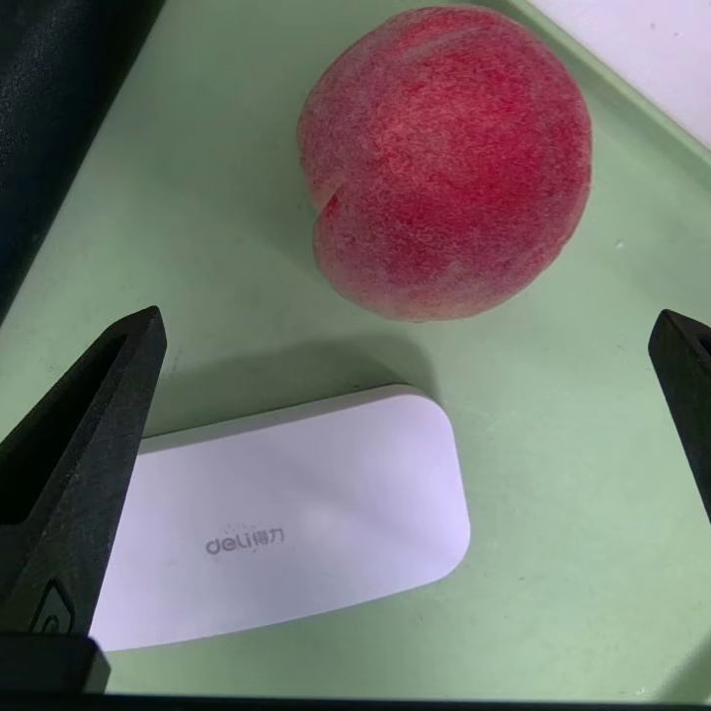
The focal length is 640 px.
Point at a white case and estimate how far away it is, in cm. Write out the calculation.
Pixel: (306, 523)
Edges: (247, 417), (291, 619)
Apparent span = sqrt((291 - 247)^2 + (619 - 417)^2) = 207 px
True span: about 6.1 cm
Depth = focal length * true span / apparent span = 640 * 6.1 / 207 = 18.9 cm
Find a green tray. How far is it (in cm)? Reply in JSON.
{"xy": [600, 553], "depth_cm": 22.2}
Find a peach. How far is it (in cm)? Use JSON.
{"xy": [446, 163], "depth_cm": 12.6}
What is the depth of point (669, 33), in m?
0.189
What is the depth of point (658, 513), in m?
0.220
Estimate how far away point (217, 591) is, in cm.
18.5
